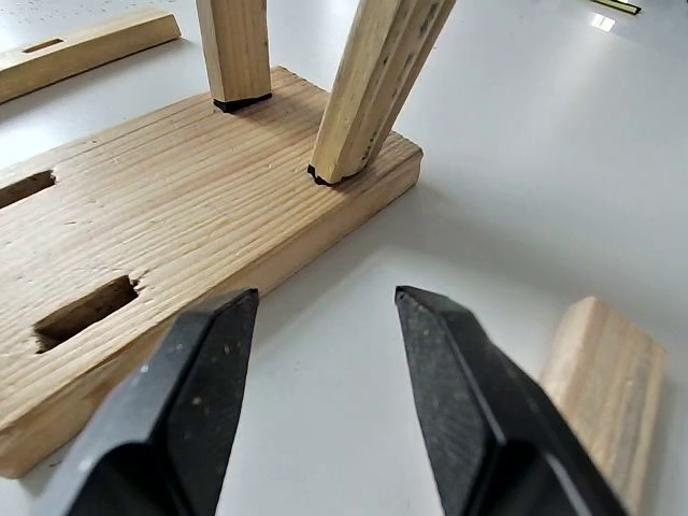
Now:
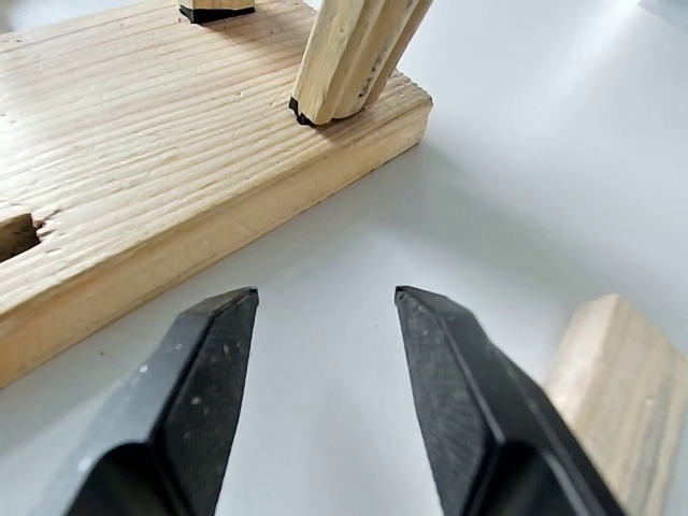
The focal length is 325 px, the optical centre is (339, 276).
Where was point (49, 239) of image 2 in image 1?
[144, 292]
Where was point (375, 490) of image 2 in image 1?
[404, 467]
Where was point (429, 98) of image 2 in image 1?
[419, 149]
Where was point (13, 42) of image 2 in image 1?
[90, 143]
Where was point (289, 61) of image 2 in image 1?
[304, 134]
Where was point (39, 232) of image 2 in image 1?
[135, 288]
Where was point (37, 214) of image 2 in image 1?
[132, 275]
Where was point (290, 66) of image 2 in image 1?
[305, 138]
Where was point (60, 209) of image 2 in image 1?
[149, 269]
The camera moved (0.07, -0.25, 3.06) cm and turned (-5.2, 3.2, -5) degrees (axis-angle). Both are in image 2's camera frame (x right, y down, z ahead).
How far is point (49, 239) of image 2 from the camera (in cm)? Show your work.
In image 1: (144, 292)
Lens distortion: small
With the camera's turn undone = (144, 292) rotated by (5.2, -3.2, 5) degrees = (119, 244)
Disparity in x = 119 - 49 = 70 px
Pixels from centre = 119 - 339 = -220 px
Depth = (focal length * move right - pixels from centre * move ahead) / disparity = (325 * 0.07 - (-220) * 3.06) / 70 = (22.75 - (-673.2)) / 70 = 695.95 / 70 = 9.9 cm
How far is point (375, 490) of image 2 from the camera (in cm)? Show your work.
In image 1: (404, 467)
Lens distortion: small
With the camera's turn undone = (404, 467) rotated by (5.2, -3.2, 5) degrees = (368, 432)
Disparity in y = 432 - 490 = -58 px
Pixels from centre = 432 - 276 = 156 px
Depth = (focal length * move down - pixels from centre * move ahead) / disparity = (325 * (-0.25) - 156 * 3.06) / (-58) = (-81.25 - 477.36) / (-58) = -558.61 / (-58) = 9.6 cm
